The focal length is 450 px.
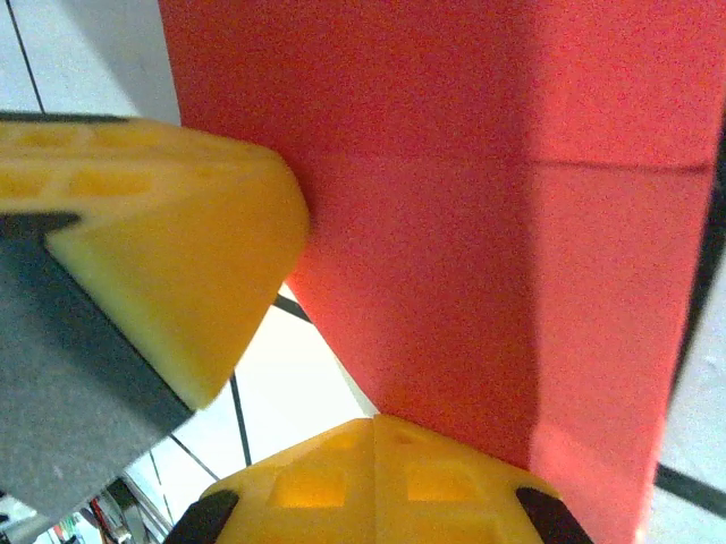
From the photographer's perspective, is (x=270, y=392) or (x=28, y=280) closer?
(x=28, y=280)

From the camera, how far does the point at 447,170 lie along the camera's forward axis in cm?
6.2

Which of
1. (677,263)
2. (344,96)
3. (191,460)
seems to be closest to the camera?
(677,263)

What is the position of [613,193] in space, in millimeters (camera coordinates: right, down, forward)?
(28, -9, 50)

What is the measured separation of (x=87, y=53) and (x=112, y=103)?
15 mm

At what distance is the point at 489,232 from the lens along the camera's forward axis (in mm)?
61

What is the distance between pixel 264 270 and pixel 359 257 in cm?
1.7

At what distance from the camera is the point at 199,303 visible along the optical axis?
0.06 metres

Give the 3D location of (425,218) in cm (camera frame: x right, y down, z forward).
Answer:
(0.9, -0.9, 6.7)

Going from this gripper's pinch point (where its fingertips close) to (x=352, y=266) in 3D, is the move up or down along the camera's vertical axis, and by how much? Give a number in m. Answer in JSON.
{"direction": "up", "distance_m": 0.036}

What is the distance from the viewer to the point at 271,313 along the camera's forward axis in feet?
0.35

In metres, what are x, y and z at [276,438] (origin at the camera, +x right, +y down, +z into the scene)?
(-0.025, 0.047, 0.130)

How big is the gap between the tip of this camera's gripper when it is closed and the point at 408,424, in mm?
12

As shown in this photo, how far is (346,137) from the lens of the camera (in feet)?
0.23

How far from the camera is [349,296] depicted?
8.5cm

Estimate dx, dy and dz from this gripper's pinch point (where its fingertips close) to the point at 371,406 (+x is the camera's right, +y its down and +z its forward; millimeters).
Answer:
(0, -7, 1)

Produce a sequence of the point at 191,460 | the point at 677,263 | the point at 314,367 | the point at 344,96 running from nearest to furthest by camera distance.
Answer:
the point at 677,263
the point at 344,96
the point at 314,367
the point at 191,460

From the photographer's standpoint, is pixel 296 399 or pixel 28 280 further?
pixel 296 399

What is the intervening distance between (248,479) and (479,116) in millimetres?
61

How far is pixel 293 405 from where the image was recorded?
4.59 inches

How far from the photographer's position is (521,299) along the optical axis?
0.204ft

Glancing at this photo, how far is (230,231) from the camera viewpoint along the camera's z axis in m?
0.07

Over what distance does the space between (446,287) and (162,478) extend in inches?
9.27

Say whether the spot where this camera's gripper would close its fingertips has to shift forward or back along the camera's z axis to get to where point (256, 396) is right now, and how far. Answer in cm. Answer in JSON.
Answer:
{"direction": "forward", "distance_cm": 3.5}

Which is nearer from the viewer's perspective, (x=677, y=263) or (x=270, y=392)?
(x=677, y=263)

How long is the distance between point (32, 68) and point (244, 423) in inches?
5.60

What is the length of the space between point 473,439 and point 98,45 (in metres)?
0.13
